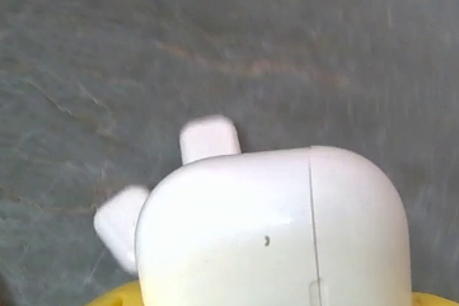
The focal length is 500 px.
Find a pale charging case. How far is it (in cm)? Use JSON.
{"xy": [274, 267], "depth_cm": 7.2}
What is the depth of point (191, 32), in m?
0.468
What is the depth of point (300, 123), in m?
0.416
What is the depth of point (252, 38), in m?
0.468
